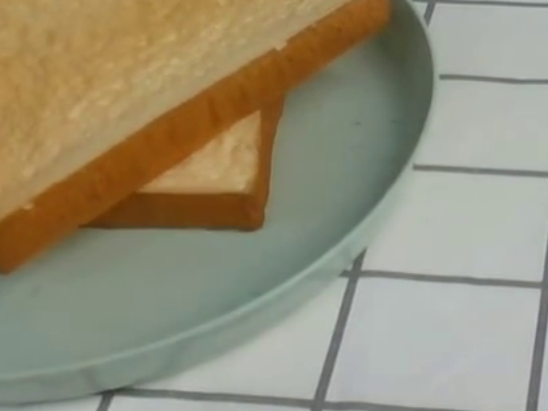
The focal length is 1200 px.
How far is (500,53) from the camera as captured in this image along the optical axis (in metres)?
0.355

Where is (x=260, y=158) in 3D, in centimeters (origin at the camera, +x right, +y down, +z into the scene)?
(-0.3, -1.2, 30.8)

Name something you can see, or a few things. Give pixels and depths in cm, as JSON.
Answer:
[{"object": "plate", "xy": [262, 280], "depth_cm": 29.8}]

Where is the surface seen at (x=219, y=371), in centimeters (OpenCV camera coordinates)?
(-1.2, 3.8, 28.4)

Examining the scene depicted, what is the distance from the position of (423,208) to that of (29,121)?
0.098 metres

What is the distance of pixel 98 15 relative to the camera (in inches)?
12.48

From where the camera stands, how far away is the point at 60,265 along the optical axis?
1.034 ft

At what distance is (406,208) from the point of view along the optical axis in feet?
1.028

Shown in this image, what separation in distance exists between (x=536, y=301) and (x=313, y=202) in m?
0.066

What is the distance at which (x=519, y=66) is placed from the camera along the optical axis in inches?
13.75

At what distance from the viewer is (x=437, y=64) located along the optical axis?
0.356 metres

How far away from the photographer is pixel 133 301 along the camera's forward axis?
0.301 meters

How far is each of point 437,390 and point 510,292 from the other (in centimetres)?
3.3

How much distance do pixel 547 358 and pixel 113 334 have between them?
102 mm

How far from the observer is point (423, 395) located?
10.61 inches
